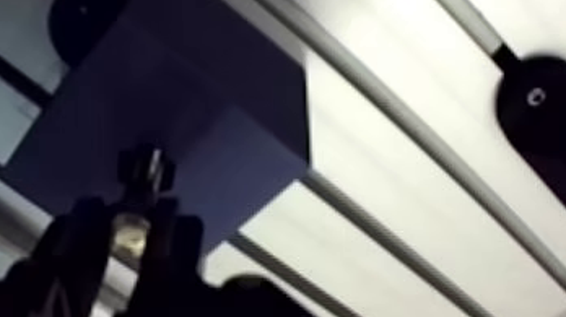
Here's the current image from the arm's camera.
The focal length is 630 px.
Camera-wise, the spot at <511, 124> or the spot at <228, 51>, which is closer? The spot at <228, 51>
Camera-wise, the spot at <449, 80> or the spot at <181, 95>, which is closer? The spot at <181, 95>
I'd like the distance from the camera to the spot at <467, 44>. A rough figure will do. ~0.25 m
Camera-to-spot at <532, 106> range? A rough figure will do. ~0.25 m
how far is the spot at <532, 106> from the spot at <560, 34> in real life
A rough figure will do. ~0.03 m
